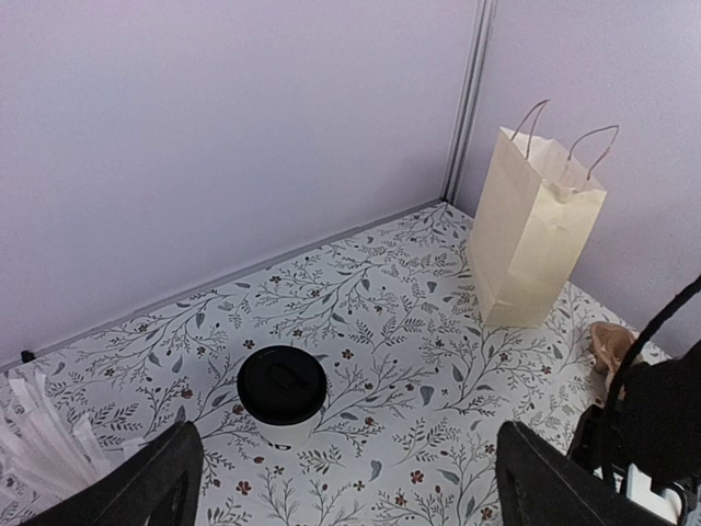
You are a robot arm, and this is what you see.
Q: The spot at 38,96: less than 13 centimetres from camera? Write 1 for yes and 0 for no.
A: 0
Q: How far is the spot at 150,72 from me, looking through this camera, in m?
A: Somewhere near 0.388 metres.
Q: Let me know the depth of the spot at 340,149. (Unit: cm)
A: I'd say 66.0 centimetres.
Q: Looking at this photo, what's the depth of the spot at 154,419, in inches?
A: Somewhere near 15.7 inches.
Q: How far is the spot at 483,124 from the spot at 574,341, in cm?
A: About 53.1 centimetres.
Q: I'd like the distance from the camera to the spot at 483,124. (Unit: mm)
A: Somewhere near 810 millimetres.
